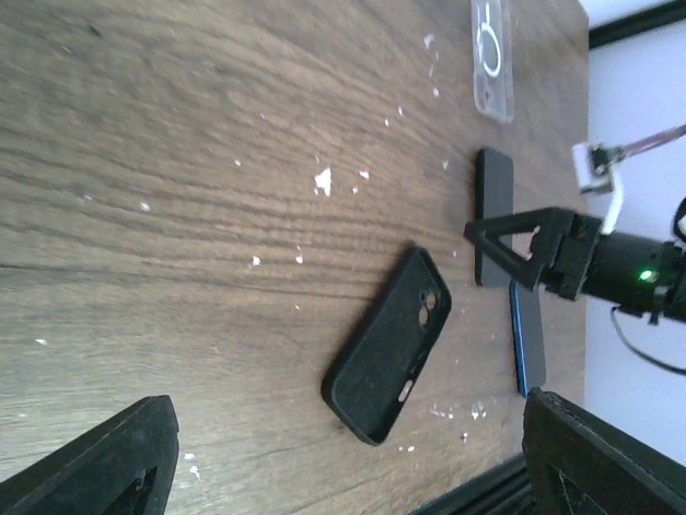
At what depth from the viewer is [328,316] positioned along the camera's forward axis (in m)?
0.293

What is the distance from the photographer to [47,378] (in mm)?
178

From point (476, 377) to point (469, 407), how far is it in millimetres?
31

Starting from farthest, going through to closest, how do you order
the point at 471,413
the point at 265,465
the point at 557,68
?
1. the point at 557,68
2. the point at 471,413
3. the point at 265,465

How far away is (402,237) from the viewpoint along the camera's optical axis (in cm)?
35.4

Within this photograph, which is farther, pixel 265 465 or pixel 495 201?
pixel 495 201

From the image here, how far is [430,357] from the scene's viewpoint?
380 millimetres

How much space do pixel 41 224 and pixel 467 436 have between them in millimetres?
401

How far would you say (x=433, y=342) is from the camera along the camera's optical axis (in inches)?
14.35

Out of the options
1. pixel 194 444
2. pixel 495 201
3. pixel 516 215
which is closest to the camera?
pixel 194 444

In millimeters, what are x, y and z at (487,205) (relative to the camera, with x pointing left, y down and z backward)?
(-151, -55, -448)

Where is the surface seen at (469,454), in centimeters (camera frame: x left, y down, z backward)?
(-12.8, 19.9, -42.7)

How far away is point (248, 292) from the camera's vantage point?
0.248 metres

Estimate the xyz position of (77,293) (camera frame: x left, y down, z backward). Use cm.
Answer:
(11.6, 1.6, -18.6)

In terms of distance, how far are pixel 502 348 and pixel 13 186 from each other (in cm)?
46.3

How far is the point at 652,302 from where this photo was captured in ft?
1.007

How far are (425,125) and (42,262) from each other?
309 mm

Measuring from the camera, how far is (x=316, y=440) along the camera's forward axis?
283 mm

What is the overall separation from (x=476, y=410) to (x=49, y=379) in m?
0.383

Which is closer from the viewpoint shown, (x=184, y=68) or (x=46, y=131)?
(x=46, y=131)

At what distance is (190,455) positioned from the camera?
221mm

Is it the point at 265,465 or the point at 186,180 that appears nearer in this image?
the point at 186,180

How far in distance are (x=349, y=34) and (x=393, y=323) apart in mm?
219
